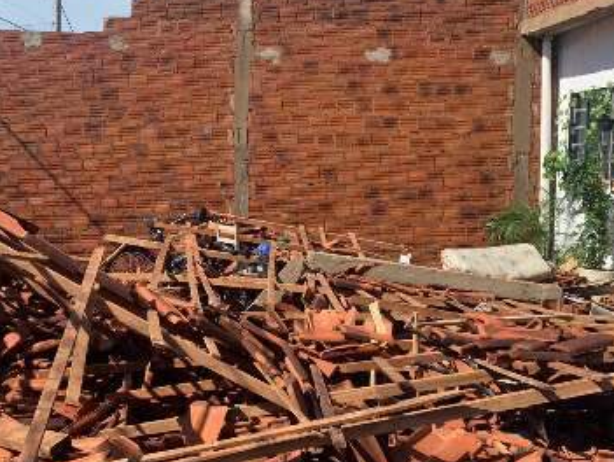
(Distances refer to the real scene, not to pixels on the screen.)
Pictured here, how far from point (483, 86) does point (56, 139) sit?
20.4ft

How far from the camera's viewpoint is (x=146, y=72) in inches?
471

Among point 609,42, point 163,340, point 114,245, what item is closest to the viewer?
point 163,340

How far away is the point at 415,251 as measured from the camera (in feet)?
41.3

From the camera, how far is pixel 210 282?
7.29m

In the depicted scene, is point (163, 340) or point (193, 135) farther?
point (193, 135)

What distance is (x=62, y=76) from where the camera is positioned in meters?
11.8

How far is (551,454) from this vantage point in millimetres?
5413

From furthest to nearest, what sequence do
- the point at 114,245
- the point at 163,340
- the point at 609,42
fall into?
the point at 609,42, the point at 114,245, the point at 163,340

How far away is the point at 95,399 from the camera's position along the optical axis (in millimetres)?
5478

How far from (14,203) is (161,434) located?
26.0 feet

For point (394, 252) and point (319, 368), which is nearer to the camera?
point (319, 368)

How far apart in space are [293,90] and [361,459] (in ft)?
25.9

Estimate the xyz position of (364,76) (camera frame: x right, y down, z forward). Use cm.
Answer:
(82, -222, 1215)

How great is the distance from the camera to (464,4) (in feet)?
40.1

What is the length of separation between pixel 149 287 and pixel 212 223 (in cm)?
464

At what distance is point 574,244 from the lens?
11.7 metres

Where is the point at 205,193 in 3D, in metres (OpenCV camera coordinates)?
(-1.49, -0.55, 12.27)

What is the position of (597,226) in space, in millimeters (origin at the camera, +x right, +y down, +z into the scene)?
(3689, -66, 11226)

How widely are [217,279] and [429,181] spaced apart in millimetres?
5756

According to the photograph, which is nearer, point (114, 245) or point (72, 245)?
point (114, 245)

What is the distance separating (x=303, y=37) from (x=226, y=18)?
114 centimetres

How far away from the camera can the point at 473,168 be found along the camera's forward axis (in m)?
12.5
